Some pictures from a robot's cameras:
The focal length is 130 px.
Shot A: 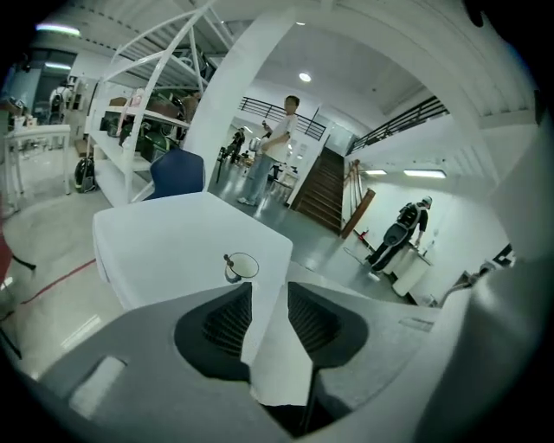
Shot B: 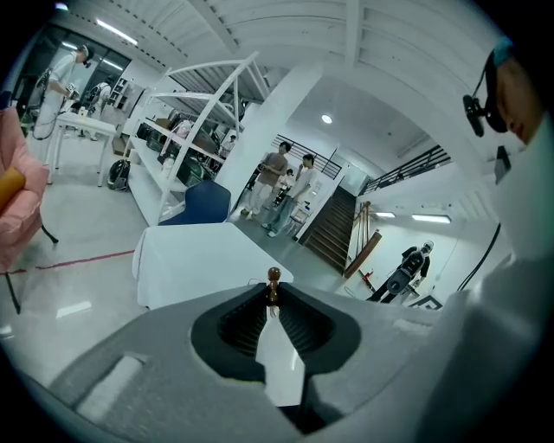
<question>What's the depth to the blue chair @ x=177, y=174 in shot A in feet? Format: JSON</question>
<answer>{"result_ft": 3}</answer>
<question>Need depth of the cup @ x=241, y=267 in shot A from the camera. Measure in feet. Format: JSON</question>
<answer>{"result_ft": 1}</answer>
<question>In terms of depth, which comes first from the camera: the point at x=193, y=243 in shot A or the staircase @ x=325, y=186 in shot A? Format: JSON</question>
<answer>{"result": "point at x=193, y=243 in shot A"}</answer>
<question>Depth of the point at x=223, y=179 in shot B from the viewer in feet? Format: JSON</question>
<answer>{"result_ft": 4}</answer>
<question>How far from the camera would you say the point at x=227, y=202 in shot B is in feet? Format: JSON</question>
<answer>{"result_ft": 4}</answer>
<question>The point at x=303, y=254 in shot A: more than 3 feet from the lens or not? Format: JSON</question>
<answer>{"result": true}</answer>
